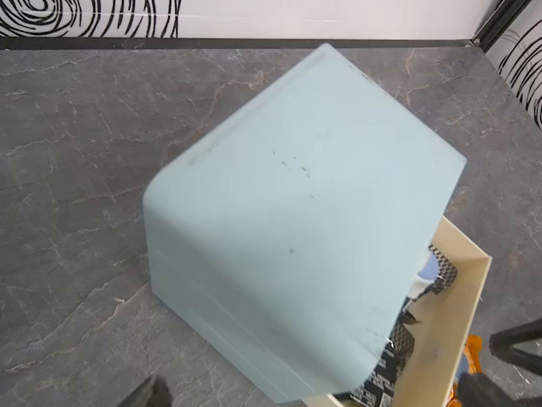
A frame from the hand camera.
The lateral offset of the drawer at pixel (443, 312) from the gripper fingertips is 10.7cm to the right.
